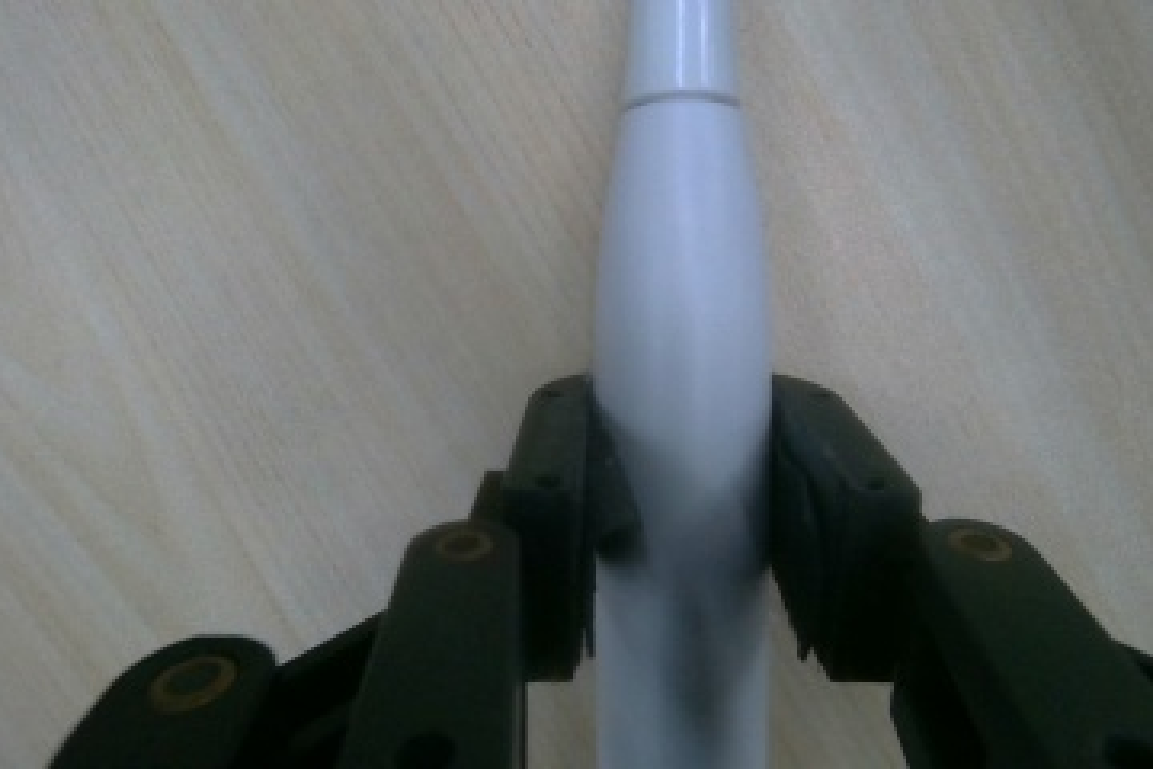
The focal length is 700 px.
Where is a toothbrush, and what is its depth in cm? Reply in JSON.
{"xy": [683, 325], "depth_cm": 8.3}
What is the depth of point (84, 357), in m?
0.115
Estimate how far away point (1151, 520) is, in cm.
11.3
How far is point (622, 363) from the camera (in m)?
0.086
